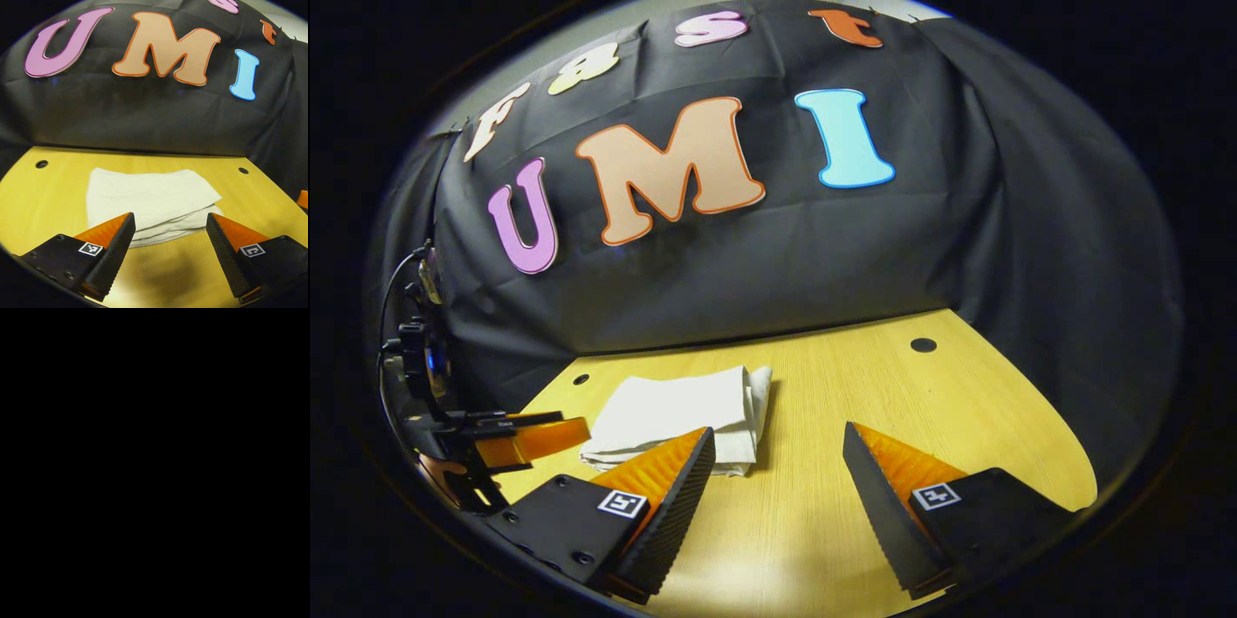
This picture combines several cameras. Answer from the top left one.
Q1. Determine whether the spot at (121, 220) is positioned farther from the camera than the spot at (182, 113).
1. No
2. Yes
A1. 1. No

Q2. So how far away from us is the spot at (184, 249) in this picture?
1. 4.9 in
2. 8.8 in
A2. 2. 8.8 in

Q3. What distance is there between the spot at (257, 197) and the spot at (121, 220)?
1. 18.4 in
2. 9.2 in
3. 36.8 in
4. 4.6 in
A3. 1. 18.4 in

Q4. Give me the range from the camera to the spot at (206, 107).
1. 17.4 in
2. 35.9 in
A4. 1. 17.4 in

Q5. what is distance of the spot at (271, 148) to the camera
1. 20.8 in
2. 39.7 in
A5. 1. 20.8 in

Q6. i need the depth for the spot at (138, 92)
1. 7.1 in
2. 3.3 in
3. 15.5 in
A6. 3. 15.5 in

